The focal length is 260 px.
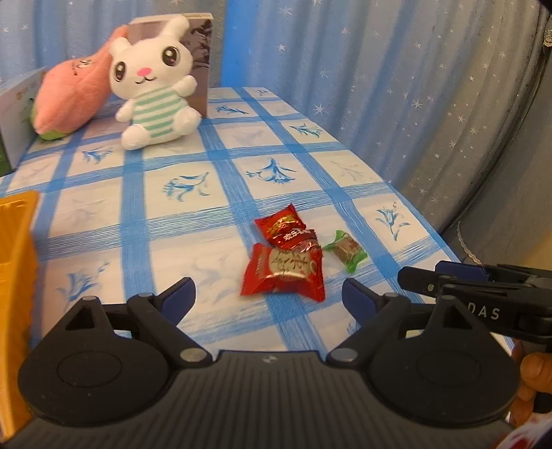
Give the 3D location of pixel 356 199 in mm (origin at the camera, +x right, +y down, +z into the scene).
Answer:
(112, -25, 318)

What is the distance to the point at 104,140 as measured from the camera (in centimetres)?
33.3

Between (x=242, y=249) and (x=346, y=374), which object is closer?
(x=346, y=374)

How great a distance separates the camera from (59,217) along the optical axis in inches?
8.62

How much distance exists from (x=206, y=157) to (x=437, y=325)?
32.2 cm

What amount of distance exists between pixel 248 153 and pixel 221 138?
58 mm

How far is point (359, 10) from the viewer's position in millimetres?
459

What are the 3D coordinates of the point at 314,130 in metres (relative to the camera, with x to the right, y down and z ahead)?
(0.082, -0.160, 0.443)

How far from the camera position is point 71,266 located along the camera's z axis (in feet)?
0.614

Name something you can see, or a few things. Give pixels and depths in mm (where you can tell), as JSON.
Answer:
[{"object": "large red packet", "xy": [285, 273], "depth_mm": 196}, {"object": "pink plush", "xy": [74, 97], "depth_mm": 290}, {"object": "orange tray", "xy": [16, 269]}, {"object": "checked tablecloth", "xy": [193, 214], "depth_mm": 257}, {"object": "white rabbit plush", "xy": [155, 90], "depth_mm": 285}]

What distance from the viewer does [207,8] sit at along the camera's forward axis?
1.354ft

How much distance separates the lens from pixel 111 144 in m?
0.327

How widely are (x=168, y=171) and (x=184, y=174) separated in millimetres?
21

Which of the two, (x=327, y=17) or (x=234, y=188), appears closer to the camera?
(x=234, y=188)

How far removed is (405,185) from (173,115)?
1011mm

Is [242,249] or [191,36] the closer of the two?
[242,249]

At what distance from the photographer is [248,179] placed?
1.011 feet

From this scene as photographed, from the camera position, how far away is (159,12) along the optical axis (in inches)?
14.96
